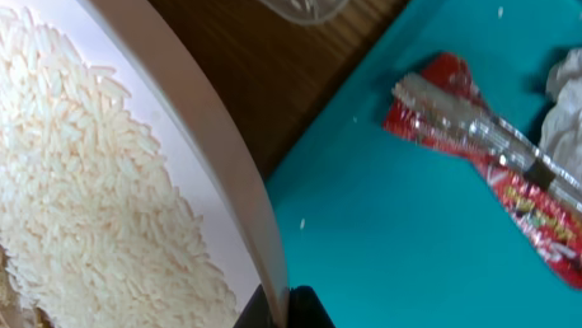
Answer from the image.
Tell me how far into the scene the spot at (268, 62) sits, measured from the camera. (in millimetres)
approximately 233mm
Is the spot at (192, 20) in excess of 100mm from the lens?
yes
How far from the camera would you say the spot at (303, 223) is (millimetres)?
approximately 247mm
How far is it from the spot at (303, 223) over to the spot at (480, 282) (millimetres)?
approximately 105mm
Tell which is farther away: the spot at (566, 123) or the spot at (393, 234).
the spot at (393, 234)
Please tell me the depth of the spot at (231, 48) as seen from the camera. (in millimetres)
approximately 236mm
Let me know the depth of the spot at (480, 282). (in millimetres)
approximately 232mm
